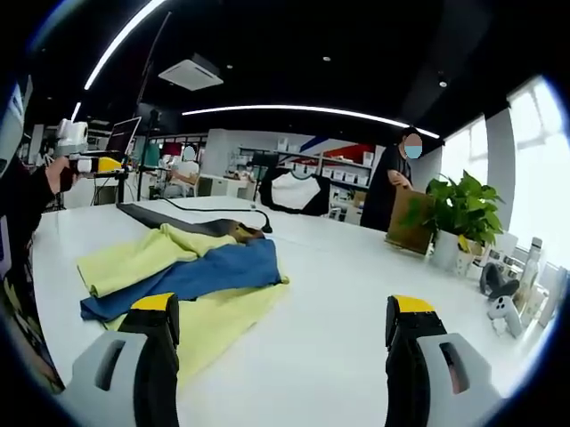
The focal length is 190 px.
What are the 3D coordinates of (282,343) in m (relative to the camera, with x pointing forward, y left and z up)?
(0.165, 0.001, -0.140)

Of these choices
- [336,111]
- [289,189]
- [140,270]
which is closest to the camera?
[140,270]

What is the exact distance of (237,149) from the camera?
5.735m

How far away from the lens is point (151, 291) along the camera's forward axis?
0.180 metres

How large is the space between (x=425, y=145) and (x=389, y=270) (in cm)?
487.9

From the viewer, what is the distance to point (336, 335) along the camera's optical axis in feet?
0.606

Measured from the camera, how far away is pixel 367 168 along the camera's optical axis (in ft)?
15.139

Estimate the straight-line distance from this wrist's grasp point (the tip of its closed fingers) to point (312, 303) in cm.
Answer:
14.9

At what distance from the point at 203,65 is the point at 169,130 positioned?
142.8cm

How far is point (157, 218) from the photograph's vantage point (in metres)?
0.454

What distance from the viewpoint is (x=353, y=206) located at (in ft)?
9.470

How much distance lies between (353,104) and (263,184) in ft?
10.397

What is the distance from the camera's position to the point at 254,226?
24.34 inches

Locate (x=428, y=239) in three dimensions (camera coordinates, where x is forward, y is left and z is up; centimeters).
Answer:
(61.3, -61.4, -11.5)

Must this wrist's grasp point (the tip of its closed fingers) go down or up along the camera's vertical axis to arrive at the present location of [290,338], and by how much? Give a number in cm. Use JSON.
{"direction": "down", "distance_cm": 8.4}

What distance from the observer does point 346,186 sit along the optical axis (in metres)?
4.740

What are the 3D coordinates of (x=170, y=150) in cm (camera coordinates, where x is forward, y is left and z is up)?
(430.3, 310.6, 170.5)

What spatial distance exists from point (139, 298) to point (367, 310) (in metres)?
0.315

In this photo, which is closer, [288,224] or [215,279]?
[215,279]

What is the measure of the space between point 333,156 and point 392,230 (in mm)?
4625

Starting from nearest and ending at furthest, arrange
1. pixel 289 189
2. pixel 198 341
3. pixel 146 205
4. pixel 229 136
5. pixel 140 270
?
pixel 198 341, pixel 140 270, pixel 146 205, pixel 289 189, pixel 229 136

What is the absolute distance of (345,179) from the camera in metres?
4.751

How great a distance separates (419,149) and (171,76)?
3714mm

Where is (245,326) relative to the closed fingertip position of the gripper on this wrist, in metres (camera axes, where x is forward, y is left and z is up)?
(0.049, 0.053, -0.071)

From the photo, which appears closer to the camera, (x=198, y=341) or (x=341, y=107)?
(x=198, y=341)

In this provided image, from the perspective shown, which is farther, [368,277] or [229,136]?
[229,136]

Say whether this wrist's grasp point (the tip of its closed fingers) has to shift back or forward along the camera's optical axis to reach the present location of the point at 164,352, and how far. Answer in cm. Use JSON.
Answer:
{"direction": "back", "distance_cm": 7.8}
